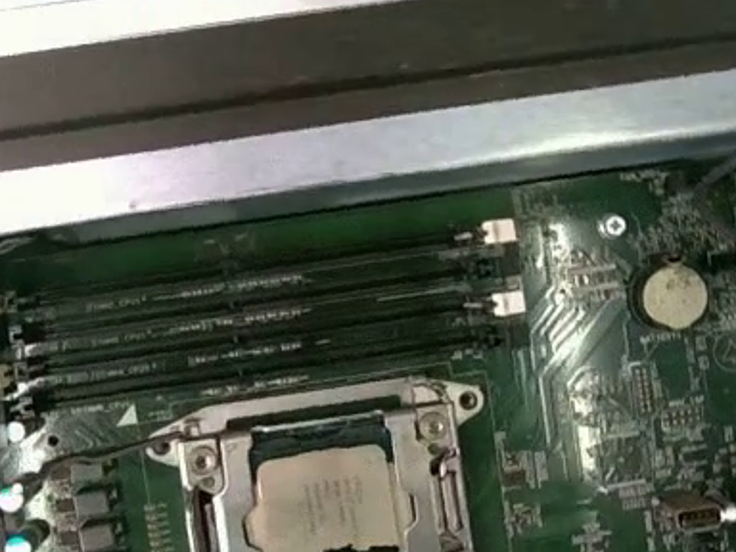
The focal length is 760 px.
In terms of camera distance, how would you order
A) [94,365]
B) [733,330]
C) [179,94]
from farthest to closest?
[733,330] → [94,365] → [179,94]

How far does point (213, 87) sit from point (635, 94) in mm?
45

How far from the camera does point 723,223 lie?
230 millimetres

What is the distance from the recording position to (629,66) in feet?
0.277

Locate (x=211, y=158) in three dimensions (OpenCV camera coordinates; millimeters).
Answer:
(-17, -12, 80)

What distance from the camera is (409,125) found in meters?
0.082

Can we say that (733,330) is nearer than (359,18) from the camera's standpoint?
No

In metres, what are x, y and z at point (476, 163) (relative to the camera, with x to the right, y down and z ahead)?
(0.012, -0.012, 0.084)

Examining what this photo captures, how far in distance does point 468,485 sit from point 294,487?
2.12 inches

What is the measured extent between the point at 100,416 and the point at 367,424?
8.0 centimetres

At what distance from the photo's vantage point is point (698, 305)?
237 mm

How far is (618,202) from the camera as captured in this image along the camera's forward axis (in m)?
0.240

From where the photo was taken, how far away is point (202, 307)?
0.225 m

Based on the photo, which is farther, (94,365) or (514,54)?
(94,365)

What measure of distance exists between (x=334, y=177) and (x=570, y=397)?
0.580 feet

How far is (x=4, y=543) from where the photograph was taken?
220mm

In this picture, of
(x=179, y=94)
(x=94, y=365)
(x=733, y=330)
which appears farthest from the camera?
(x=733, y=330)

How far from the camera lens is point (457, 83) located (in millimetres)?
82

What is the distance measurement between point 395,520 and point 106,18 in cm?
18.5

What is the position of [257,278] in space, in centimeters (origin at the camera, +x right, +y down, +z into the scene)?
(-3.3, 0.1, 22.7)

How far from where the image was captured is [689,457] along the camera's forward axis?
0.795ft

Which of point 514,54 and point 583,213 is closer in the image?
point 514,54

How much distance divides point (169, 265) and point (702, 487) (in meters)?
0.178
